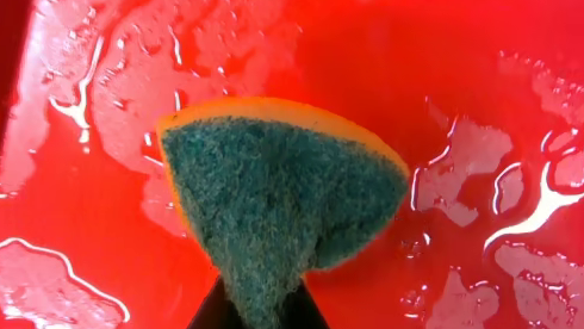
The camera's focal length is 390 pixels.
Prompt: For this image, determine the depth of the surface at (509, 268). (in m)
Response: Depth: 0.166m.

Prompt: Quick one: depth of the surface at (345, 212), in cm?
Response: 9.2cm from the camera.

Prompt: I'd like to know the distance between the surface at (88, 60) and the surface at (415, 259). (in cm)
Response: Roughly 14.9cm in a straight line.

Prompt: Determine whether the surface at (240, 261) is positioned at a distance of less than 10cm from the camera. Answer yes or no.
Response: yes

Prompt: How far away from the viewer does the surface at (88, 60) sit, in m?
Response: Looks like 0.137m.

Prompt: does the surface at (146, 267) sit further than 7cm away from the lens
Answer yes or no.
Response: yes

